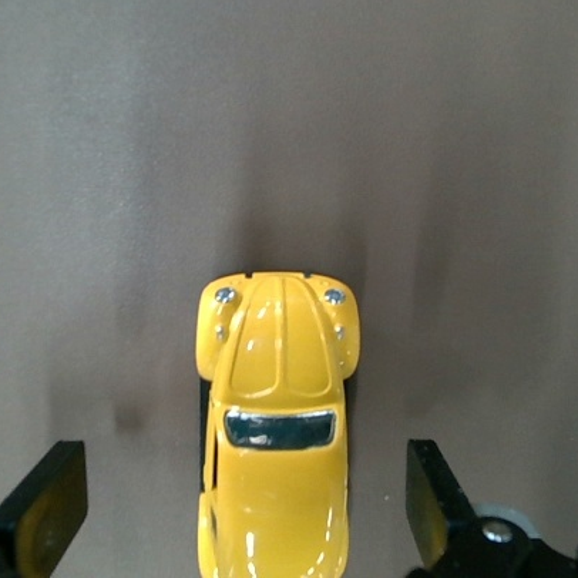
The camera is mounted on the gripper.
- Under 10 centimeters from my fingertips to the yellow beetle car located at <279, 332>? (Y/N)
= Y
